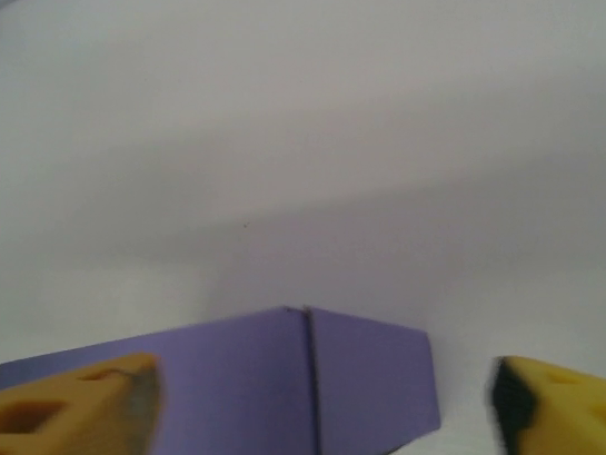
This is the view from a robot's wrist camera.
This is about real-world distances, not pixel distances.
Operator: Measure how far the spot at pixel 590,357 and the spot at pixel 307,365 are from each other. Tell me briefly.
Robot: About 12.3 centimetres.
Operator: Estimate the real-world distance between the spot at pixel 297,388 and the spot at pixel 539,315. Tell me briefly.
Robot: I get 11.9 centimetres.
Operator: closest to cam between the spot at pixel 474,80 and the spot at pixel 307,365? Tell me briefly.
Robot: the spot at pixel 307,365
